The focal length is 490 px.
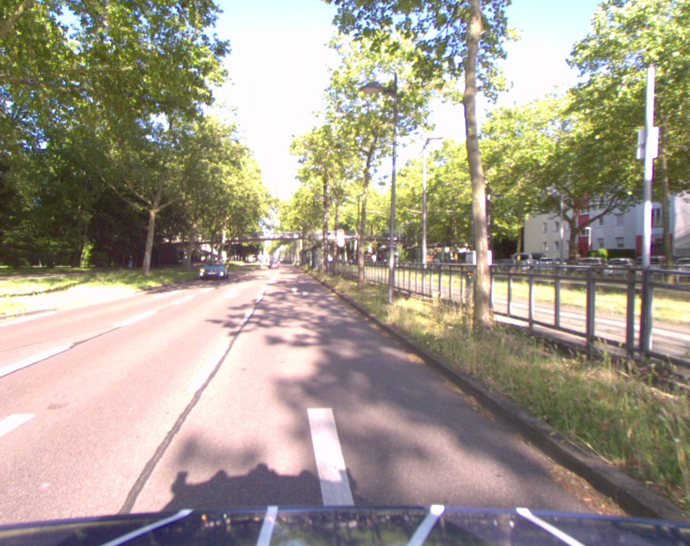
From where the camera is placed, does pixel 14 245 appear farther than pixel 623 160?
Yes

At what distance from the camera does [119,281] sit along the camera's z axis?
24.7m

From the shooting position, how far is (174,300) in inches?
734

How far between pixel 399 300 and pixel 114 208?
130 ft

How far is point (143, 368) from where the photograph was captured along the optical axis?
7.26 m

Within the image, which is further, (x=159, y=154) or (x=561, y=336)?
(x=159, y=154)

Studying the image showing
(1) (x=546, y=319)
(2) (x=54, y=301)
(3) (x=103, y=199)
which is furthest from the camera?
(3) (x=103, y=199)

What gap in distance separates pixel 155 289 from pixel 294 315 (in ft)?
45.6

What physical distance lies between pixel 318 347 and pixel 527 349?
4.05 m

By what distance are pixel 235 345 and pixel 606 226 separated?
210ft

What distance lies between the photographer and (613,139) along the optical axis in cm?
2883

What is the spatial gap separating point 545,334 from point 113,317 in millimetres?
11474

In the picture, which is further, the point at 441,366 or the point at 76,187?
the point at 76,187

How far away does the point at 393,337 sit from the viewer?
9320 mm

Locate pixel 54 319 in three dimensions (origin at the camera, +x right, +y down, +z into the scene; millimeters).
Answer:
(-8310, 1347, 12808)

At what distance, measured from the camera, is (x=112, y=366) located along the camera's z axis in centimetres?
735

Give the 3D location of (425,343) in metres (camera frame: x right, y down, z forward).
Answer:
(1.17, 1.08, 7.84)

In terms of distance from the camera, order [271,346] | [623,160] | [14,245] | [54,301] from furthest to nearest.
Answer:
1. [14,245]
2. [623,160]
3. [54,301]
4. [271,346]

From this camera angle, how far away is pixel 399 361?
7.87m

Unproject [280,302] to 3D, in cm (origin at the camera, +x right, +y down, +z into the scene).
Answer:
(-248, 109, 1775)

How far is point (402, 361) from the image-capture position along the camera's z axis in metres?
7.87

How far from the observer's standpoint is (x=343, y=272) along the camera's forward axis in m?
31.2

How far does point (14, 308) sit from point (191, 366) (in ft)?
30.8
